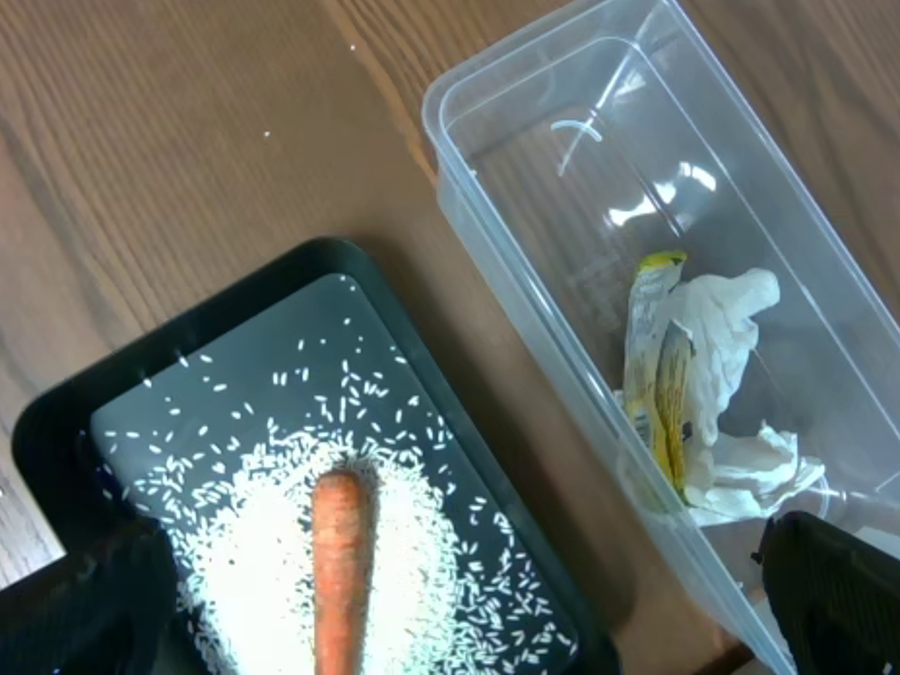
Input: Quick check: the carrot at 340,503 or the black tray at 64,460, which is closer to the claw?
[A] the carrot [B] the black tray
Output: [A]
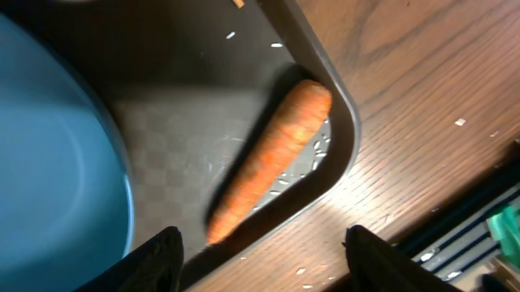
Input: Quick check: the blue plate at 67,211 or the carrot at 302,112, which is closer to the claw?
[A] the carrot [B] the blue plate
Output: [A]
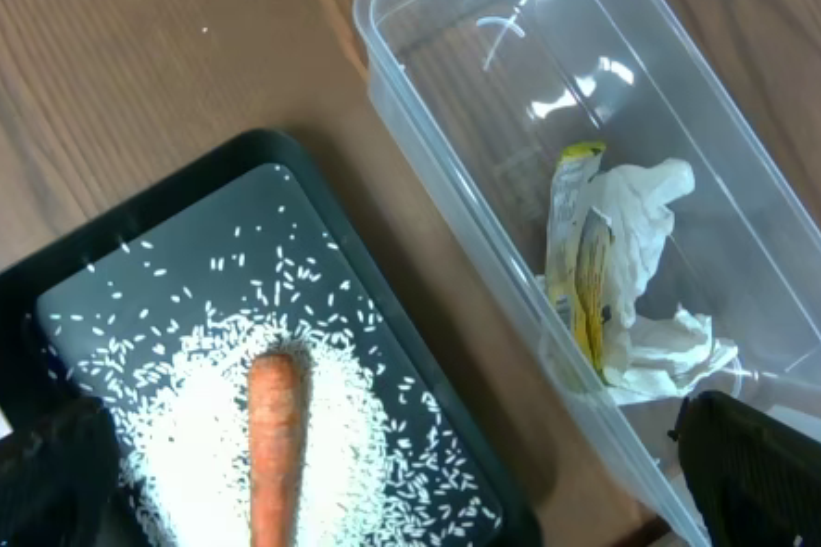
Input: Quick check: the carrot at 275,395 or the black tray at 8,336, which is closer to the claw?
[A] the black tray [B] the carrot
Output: [B]
